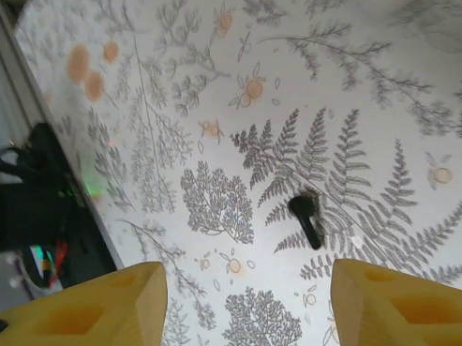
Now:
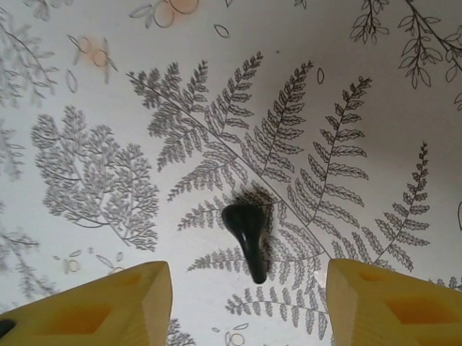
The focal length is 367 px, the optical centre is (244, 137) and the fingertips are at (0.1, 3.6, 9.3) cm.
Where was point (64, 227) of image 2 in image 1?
[199, 238]
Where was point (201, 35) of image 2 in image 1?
[265, 106]
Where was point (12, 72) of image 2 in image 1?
[170, 149]
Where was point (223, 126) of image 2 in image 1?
[283, 154]
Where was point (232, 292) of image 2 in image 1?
[303, 262]
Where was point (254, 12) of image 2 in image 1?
[290, 88]
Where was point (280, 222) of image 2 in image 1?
[324, 207]
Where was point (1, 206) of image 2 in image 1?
[164, 231]
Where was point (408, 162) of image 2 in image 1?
[390, 153]
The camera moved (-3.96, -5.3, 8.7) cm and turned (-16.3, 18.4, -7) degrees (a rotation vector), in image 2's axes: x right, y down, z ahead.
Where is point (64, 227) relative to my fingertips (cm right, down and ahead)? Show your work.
Same point in image 1: (199, 238)
Lens distortion: small
Without the rotation = (199, 238) rotated by (16.3, -18.4, 7) degrees = (67, 121)
Parallax in y = 121 - 227 = -106 px
Pixels from centre = 121 - 137 = -16 px
Depth = (focal length * move down - pixels from centre * move ahead) / parallax = (367 * (-5.3) - (-16) * 8.7) / (-106) = (-1945.1 - (-139.2)) / (-106) = -1805.9 / (-106) = 17.0 cm
Right of the camera = (x - centre x) * depth / focal length = (64 - 244) * 17.0 / 367 = -8.3 cm
Down from the camera = (y - centre y) * depth / focal length = (227 - 137) * 17.0 / 367 = 4.2 cm
From the fingertips = (right, down, depth) - fingertips = (-8.3, 4.2, 17.0) - (0.1, 3.6, 9.3) = (-8.4, 0.6, 7.7) cm
Between the fingers? no
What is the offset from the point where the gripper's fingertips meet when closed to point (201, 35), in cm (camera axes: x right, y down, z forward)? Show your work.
Same point in image 1: (265, 106)
Lens distortion: small
Without the rotation = (265, 106) rotated by (16.3, -18.4, 7) degrees = (153, -13)
Parallax in x = 153 - 201 = -48 px
Pixels from centre = 153 - 244 = -91 px
Depth = (focal length * move right - pixels from centre * move ahead) / parallax = (367 * (-3.96) - (-91) * 8.7) / (-48) = (-1453.32 - (-791.7)) / (-48) = -661.62 / (-48) = 13.8 cm
Right of the camera = (x - centre x) * depth / focal length = (201 - 244) * 13.8 / 367 = -1.6 cm
Down from the camera = (y - centre y) * depth / focal length = (35 - 137) * 13.8 / 367 = -3.8 cm
From the fingertips = (right, down, depth) - fingertips = (-1.6, -3.8, 13.8) - (0.1, 3.6, 9.3) = (-1.7, -7.4, 4.5) cm
Between the fingers? no
